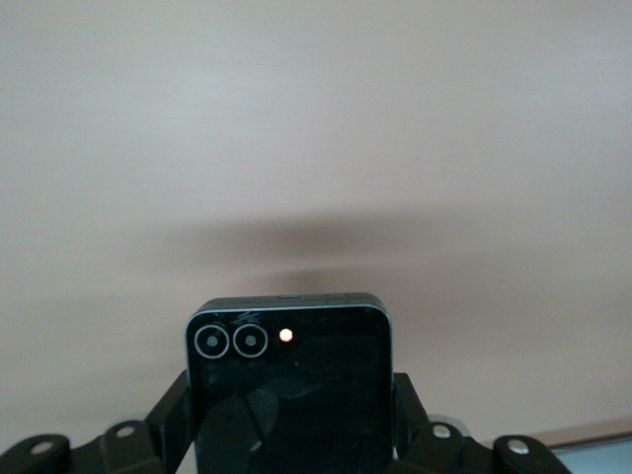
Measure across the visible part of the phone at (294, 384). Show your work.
Physical span ≈ 7.2 cm
Edges: (191, 388), (392, 382)
Span in the image = √((392 − 191)² + (388 − 382)²) = 201 px
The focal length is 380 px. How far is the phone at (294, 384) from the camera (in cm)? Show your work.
Depth = focal length × physical span ÷ span in the image = 380 × 7.2 ÷ 201 = 13.6 cm
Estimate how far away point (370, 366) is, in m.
0.14
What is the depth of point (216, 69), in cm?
23.4
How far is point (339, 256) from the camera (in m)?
0.27
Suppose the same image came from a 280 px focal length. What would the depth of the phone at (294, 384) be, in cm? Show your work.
Depth = focal length × physical span ÷ span in the image = 280 × 7.2 ÷ 201 = 10.0 cm
